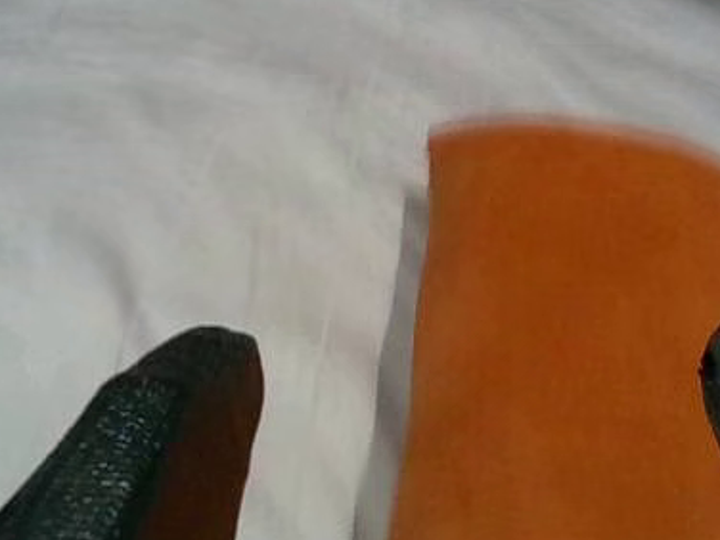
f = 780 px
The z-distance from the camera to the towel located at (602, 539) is 24.4 centimeters.
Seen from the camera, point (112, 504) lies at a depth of 6.4 centimeters.
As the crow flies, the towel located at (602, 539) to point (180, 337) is 19.6 centimeters.
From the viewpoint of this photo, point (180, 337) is 9.5 centimeters away.
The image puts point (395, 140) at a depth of 62.4 centimeters.
